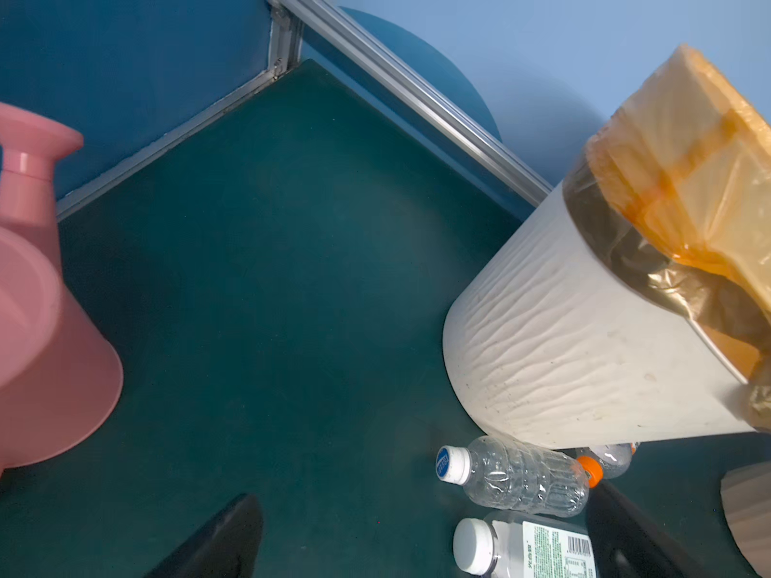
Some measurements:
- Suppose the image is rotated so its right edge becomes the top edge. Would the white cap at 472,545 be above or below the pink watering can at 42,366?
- above
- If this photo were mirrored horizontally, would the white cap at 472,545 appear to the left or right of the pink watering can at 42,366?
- left
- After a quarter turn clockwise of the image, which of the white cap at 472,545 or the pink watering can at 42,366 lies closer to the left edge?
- the white cap
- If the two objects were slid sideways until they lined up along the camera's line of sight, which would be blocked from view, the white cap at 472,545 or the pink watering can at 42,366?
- the white cap
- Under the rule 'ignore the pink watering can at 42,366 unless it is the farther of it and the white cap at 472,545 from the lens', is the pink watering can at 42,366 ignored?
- yes
